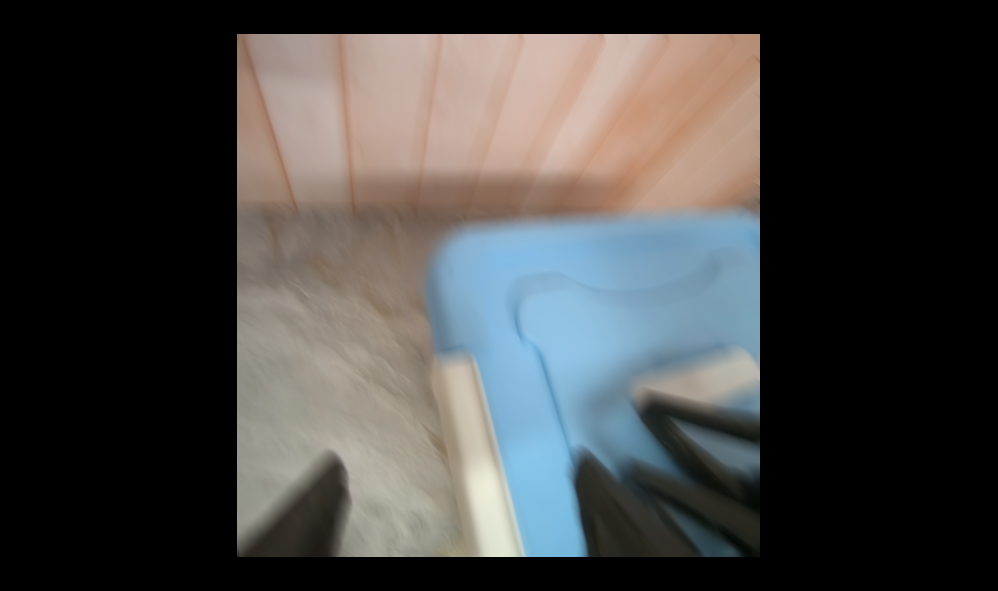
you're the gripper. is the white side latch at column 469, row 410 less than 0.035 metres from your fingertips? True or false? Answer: False.
